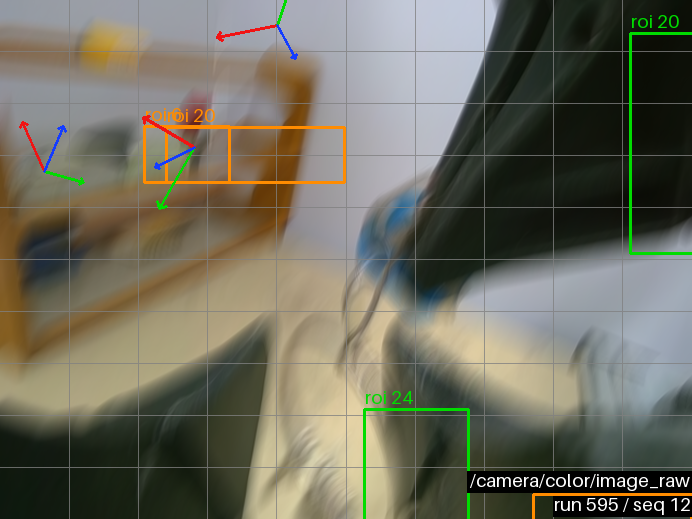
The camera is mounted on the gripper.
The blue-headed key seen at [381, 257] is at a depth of 0.129 m.
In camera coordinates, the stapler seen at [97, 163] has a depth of 0.446 m.
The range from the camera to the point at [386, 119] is 0.674 m.
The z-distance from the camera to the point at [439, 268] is 0.126 m.
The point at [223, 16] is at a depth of 0.733 m.
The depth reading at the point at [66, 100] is 0.545 m.
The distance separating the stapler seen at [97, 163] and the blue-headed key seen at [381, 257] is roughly 0.437 m.
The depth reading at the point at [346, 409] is 0.457 m.
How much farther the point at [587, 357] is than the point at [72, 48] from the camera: 0.210 m.
